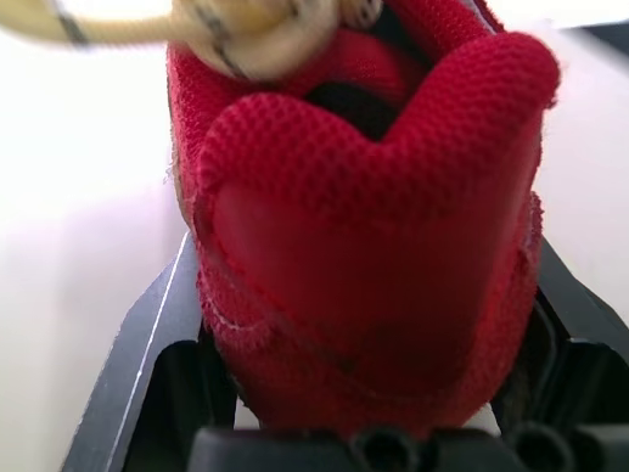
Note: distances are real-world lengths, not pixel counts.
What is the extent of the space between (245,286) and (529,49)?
0.042 m

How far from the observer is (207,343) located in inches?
2.64

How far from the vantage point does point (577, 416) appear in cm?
6.9

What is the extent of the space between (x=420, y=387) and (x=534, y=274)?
0.87 inches

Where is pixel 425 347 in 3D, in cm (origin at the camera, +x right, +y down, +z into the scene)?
(1.3, 1.3, 5.7)

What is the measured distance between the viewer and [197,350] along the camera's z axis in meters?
0.066

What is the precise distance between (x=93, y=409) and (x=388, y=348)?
0.038m

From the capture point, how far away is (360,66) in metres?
0.058

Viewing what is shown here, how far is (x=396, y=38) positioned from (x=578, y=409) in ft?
0.186

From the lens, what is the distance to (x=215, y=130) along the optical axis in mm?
53

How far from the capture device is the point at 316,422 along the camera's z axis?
0.218 ft

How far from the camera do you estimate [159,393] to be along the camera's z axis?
63 millimetres

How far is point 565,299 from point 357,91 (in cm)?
4.3

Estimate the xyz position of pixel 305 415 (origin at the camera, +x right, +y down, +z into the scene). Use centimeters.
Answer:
(-0.1, 2.4, 6.6)

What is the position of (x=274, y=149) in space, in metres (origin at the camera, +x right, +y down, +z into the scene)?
(-0.004, -0.009, 0.051)

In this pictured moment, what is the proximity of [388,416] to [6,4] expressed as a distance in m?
0.069

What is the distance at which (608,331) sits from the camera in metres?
0.066

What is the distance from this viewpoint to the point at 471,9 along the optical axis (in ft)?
0.200
